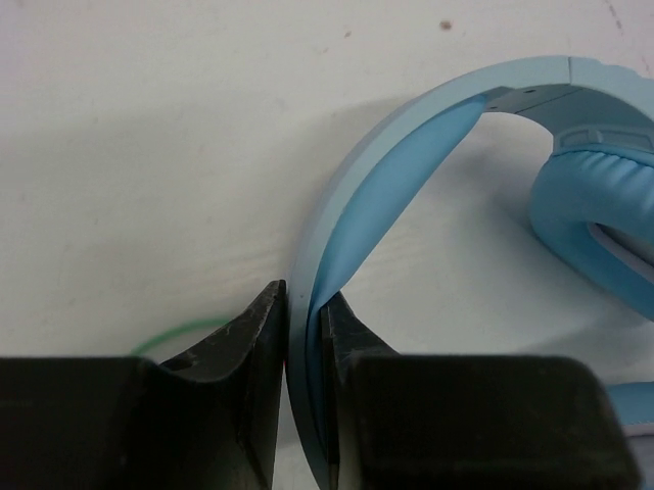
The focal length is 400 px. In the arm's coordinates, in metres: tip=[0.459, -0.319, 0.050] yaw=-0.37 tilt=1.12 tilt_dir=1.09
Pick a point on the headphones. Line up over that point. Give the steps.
Headphones: pixel (388, 174)
Spot straight below the gripper: (304, 293)
Gap right in the image ≈ 0.017 m
Gap up in the image ≈ 0.033 m
Image right, in the arm's axes = (cos(yaw), sin(yaw)) = (cos(-0.37), sin(-0.37)) = (0.932, -0.362)
Image up, in the arm's axes = (-sin(yaw), cos(yaw)) = (0.362, 0.932)
Move = gap right · image right + gap up · image up = 0.017 · (0.932, -0.362) + 0.033 · (0.362, 0.932) = (0.028, 0.025) m
Goal = tip + move = (0.459, -0.319) + (0.028, 0.025) = (0.487, -0.294) m
Distance to move = √(0.028² + 0.025²) = 0.038 m
Lined up before moving (within 0.02 m)? 0.038 ≥ 0.02, so no
